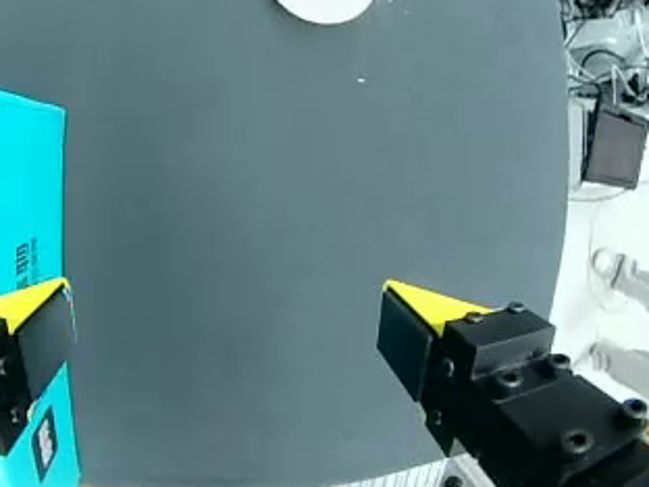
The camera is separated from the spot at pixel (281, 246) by 33 cm.
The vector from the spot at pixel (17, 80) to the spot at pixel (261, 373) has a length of 30 cm.
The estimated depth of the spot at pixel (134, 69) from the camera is 27 cm.
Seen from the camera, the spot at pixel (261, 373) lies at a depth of 36 cm.
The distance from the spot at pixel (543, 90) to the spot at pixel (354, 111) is 20 cm.
